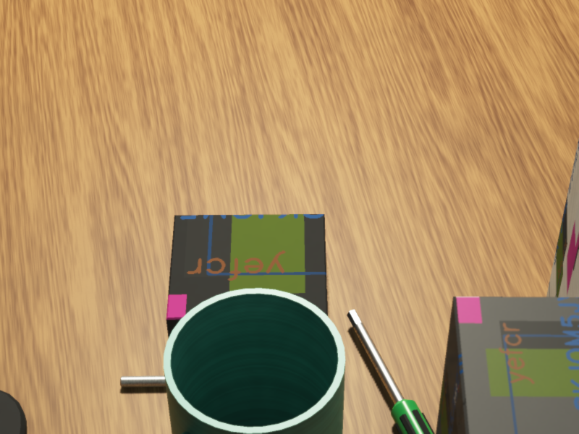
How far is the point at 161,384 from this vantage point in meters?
0.682

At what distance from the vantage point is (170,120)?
828 mm

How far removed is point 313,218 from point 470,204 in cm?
10.3

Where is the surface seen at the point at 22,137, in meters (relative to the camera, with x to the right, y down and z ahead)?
(-0.166, -0.049, 0.818)

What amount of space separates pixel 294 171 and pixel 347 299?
0.105 m

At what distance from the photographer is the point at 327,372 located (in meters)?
0.597

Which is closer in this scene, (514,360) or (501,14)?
(514,360)

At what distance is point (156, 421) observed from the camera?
0.670 meters

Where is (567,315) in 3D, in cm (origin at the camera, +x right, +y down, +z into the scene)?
(7.8, 2.7, 36.9)

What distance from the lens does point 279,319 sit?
0.598 m

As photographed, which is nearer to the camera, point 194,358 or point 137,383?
point 194,358

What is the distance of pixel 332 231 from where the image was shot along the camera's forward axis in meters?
0.761

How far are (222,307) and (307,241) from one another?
5.44 inches

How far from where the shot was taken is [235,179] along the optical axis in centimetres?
79.1

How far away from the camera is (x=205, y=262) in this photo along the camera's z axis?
27.89 inches

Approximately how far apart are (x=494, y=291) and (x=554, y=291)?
0.078 meters

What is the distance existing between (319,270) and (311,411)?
170 millimetres

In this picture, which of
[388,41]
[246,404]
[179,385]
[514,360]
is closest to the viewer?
[514,360]

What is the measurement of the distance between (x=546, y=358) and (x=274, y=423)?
1.039 ft

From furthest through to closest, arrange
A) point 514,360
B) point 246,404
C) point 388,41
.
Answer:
point 388,41 → point 246,404 → point 514,360

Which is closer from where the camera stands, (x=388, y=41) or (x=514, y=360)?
(x=514, y=360)

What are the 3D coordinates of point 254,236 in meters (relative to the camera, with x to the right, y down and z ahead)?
(-0.019, 0.011, 0.721)

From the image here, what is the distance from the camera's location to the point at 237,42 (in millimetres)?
882
